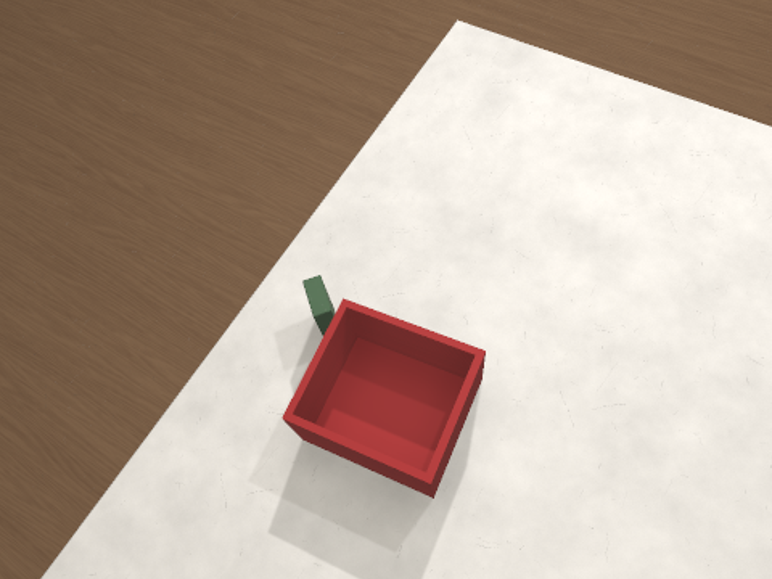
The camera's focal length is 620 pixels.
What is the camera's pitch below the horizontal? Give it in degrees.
63°

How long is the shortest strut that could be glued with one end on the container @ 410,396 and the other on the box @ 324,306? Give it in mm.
6 mm

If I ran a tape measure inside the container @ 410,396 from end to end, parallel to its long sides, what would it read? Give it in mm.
123 mm

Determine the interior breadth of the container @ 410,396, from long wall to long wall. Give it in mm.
108 mm

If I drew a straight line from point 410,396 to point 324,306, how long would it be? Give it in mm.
121 mm

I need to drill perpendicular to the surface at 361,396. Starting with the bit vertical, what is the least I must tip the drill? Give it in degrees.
0°

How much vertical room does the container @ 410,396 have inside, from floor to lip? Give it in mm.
72 mm

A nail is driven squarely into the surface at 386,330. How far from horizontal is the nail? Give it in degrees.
1°

